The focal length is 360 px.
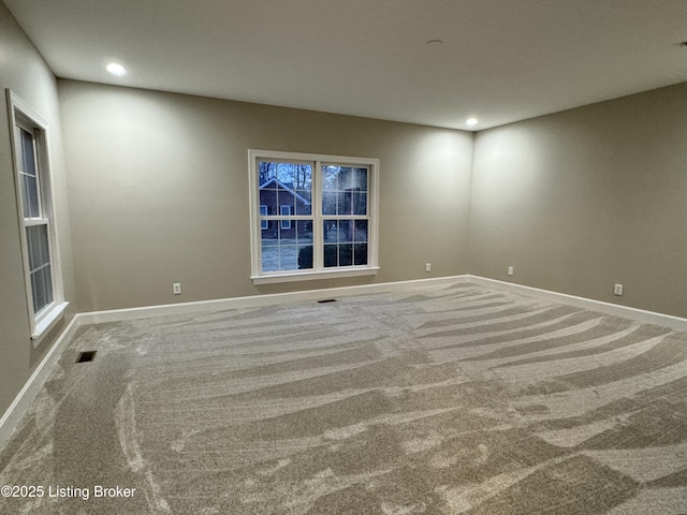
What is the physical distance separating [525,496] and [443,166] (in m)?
4.89

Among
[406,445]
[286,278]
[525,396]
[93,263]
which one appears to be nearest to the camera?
[406,445]

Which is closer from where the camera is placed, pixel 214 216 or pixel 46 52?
pixel 46 52

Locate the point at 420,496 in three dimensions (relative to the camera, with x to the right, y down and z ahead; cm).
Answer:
(33, 104, 156)

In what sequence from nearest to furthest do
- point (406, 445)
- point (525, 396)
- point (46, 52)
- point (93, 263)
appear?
point (406, 445) → point (525, 396) → point (46, 52) → point (93, 263)

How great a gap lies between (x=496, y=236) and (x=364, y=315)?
2802 mm

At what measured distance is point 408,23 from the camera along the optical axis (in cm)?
248

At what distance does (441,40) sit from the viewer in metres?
2.71

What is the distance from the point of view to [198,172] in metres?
4.17

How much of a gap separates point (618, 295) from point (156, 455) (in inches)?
190

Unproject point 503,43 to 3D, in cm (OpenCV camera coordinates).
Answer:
(124, -166, 276)

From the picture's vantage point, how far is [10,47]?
2.33 meters

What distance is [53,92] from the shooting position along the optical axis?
333 cm

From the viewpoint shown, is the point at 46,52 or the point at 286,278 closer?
the point at 46,52

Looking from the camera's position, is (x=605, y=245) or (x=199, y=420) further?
(x=605, y=245)

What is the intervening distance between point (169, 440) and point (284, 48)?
288 centimetres

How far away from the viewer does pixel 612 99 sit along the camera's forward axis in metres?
4.09

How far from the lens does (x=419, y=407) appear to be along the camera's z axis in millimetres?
2250

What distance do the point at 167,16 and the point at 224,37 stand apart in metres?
0.40

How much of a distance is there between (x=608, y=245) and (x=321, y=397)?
12.9 feet

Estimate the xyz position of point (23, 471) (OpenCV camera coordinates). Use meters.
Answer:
(-1.52, 1.01, 1.69)

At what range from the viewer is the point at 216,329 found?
12.1ft

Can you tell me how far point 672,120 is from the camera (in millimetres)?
3635
